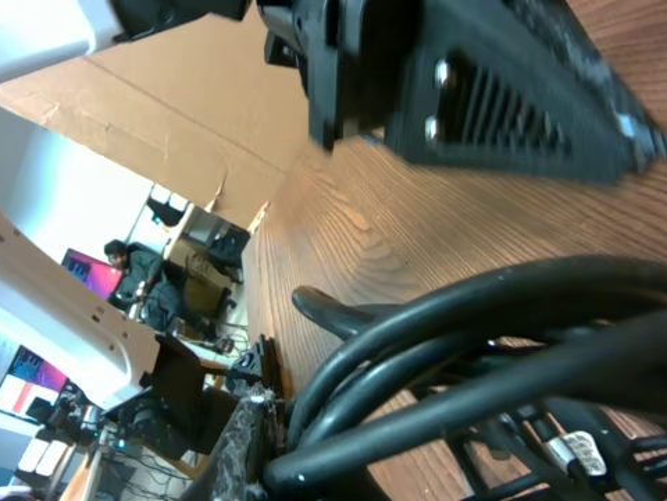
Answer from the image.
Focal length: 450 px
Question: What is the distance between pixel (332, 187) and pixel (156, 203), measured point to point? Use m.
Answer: 2.66

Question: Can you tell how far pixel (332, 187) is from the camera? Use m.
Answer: 0.64

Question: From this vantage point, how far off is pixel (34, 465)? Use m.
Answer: 1.45

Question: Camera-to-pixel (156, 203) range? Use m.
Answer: 3.00

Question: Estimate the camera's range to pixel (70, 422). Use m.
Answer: 1.44

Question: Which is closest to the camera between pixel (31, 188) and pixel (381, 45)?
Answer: pixel (381, 45)

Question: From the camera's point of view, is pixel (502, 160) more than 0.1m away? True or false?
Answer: true

